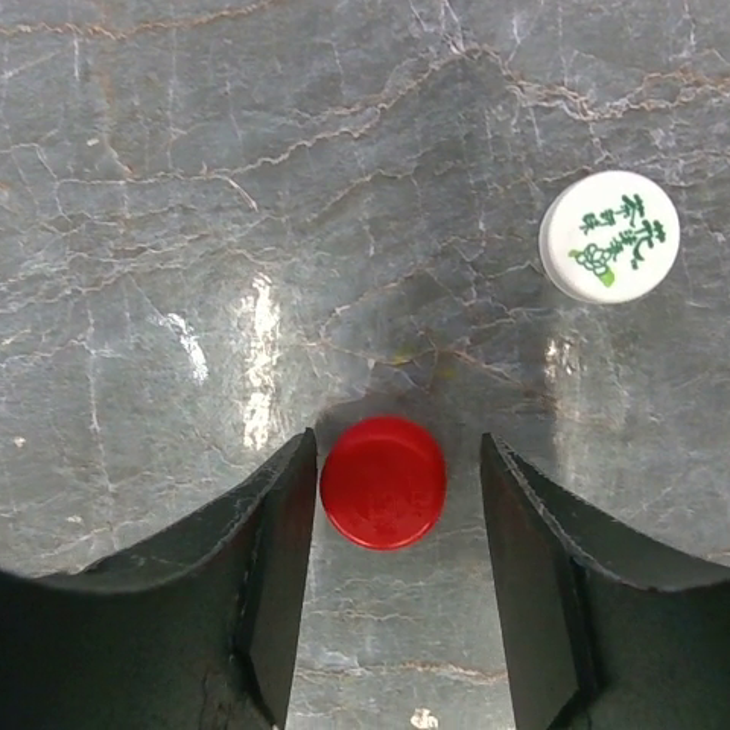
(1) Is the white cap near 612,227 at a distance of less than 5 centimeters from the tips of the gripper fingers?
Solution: no
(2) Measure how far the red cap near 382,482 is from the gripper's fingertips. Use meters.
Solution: 0.01 meters
